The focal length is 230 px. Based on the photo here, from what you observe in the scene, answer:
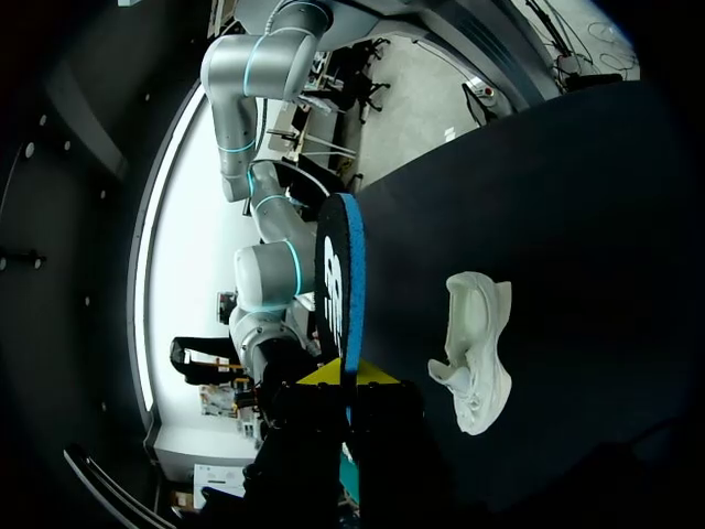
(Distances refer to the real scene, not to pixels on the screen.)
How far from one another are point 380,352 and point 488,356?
39.5 cm

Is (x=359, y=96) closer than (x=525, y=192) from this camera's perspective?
No

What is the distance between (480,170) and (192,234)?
3.159 m

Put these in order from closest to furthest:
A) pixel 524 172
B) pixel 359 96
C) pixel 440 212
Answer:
pixel 524 172, pixel 440 212, pixel 359 96

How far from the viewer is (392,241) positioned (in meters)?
0.667

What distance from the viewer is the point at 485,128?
383 millimetres

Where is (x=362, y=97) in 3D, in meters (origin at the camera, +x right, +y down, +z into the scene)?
(0.160, -2.277, 2.460)

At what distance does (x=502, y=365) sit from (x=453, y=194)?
0.372 m

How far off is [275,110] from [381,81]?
5.582ft

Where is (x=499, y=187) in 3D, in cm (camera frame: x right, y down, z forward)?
(28.7, -15.9, 36.3)

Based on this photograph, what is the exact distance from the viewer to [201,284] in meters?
2.559

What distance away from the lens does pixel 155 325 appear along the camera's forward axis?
7.392 feet

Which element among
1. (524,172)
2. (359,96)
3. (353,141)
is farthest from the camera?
(353,141)

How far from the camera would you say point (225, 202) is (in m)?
2.692

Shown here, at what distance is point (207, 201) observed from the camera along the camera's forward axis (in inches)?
101.72

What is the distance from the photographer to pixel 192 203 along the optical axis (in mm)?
2489

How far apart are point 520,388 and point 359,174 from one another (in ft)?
8.826

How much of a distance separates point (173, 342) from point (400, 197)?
2345 mm

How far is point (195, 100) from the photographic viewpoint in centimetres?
206.2

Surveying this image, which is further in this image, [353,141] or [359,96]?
[353,141]

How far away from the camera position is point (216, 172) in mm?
2618

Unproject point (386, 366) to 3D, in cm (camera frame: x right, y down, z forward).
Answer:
(9.9, 27.0, 61.0)

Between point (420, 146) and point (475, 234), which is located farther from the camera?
point (420, 146)
